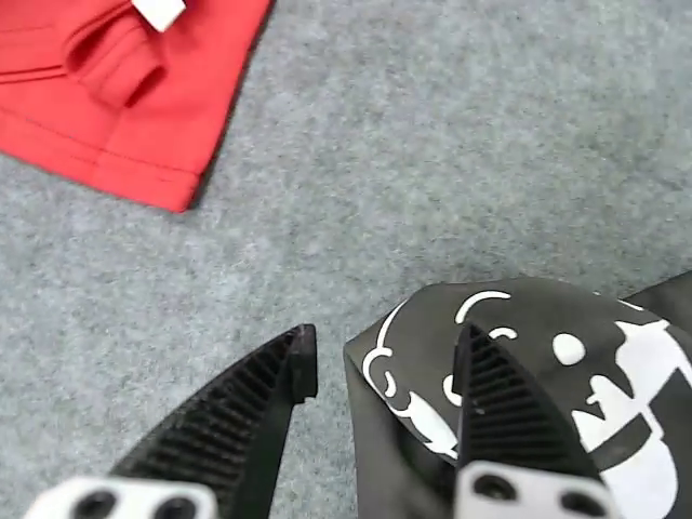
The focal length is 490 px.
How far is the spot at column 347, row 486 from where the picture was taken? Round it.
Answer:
approximately 22 cm
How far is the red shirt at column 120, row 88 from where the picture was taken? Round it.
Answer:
approximately 20 cm
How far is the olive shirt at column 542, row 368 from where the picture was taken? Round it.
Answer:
approximately 16 cm
